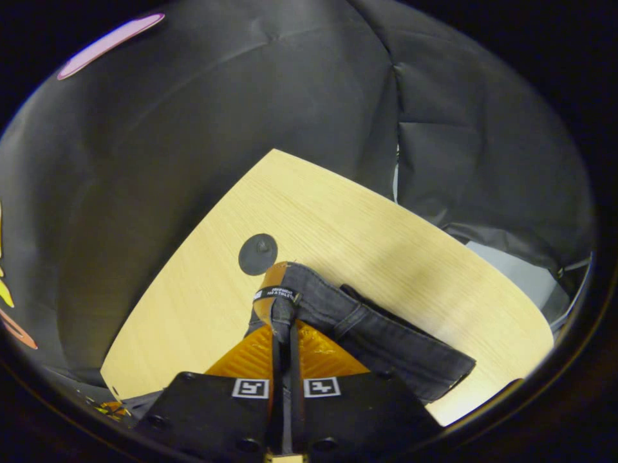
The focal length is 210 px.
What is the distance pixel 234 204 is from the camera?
0.965 ft

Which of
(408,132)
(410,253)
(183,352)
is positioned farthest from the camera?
(408,132)

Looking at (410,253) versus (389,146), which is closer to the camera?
(410,253)

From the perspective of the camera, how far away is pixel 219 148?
258mm

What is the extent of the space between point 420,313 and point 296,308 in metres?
0.105

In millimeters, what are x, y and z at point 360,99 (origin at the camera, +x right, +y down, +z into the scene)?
(110, -290, 321)

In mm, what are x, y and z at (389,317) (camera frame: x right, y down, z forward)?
(69, 79, 149)

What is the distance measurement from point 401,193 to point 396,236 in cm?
64.7

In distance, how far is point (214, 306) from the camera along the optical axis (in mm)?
225

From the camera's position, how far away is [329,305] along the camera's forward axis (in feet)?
0.478

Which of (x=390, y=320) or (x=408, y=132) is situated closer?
(x=390, y=320)

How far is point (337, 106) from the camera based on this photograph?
31.2cm

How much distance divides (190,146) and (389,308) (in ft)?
1.026

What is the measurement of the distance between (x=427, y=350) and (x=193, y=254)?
32.6 centimetres

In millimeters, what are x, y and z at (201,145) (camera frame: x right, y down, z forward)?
(-143, -138, 235)

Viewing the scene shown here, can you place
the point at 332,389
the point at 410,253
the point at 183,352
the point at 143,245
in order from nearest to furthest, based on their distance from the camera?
the point at 332,389 < the point at 410,253 < the point at 183,352 < the point at 143,245

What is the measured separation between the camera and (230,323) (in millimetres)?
206

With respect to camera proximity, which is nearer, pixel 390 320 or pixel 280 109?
pixel 390 320

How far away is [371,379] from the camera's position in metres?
0.063

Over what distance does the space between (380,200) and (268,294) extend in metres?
0.153

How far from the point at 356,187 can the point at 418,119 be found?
0.435 m

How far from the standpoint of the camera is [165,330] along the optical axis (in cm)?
23.8

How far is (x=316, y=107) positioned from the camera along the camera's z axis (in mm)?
298
